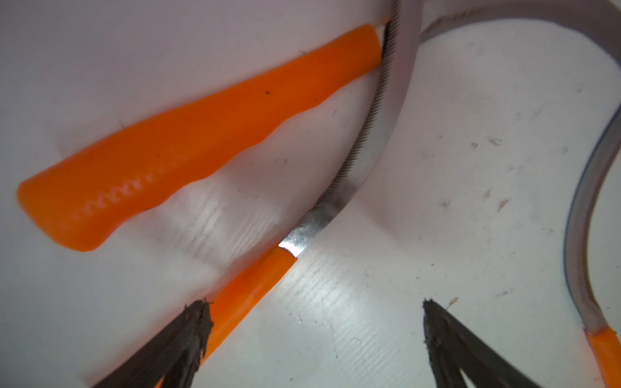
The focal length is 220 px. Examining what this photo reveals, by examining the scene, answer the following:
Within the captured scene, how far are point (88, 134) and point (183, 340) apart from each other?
89 mm

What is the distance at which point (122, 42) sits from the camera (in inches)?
3.36

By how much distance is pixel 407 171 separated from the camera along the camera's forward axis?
0.365 ft

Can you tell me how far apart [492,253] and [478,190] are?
40 millimetres

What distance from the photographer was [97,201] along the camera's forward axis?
80 mm

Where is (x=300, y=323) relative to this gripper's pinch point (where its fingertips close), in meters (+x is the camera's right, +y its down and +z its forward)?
(-0.006, 0.023, 0.033)

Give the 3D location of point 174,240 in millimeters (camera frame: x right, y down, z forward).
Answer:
(-68, 23, 108)

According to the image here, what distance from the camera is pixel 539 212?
0.126 m

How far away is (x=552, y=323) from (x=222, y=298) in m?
0.218

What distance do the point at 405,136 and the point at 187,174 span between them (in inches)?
3.92

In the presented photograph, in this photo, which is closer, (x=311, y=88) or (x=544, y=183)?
(x=311, y=88)

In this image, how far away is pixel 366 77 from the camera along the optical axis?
0.321 feet

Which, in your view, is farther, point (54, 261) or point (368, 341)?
point (368, 341)

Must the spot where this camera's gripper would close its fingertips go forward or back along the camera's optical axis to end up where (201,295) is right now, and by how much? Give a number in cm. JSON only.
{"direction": "forward", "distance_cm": 2.2}

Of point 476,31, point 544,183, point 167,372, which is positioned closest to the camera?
point 167,372

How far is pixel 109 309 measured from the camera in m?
0.114

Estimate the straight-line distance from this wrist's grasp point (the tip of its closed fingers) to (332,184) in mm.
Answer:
55

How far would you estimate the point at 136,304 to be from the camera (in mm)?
115

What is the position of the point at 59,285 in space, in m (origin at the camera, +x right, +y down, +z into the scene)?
(-0.126, 0.044, 0.108)

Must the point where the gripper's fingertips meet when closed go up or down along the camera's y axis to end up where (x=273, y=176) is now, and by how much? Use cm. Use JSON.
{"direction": "up", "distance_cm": 5.7}

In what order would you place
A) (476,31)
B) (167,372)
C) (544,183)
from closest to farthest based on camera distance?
1. (167,372)
2. (476,31)
3. (544,183)

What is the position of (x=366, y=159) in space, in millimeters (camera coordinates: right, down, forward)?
(27, -14, 106)

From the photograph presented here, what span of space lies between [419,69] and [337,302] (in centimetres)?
12.2

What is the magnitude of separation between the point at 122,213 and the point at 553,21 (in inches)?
8.03

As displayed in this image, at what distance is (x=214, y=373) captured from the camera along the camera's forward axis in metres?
0.131

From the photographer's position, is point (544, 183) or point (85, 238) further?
point (544, 183)

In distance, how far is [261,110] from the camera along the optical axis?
8.4 centimetres
